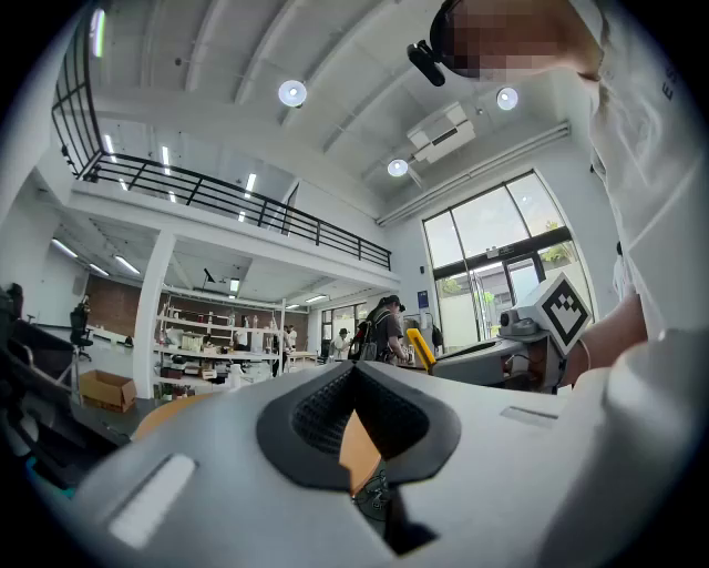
Operator: Give the depth of the spot at [214, 229] relative to the camera. Give it in m. A rough figure will do. Digits only.
Robot: 2.1
Operator: If you measured from the camera, would the spot at [434, 133] or the spot at [265, 315] be closer?
Robot: spot at [434, 133]
Operator: Compute the depth of the spot at [382, 226] in camera coordinates. Give it in m. A rough figure will do. Digits only.
Robot: 5.8
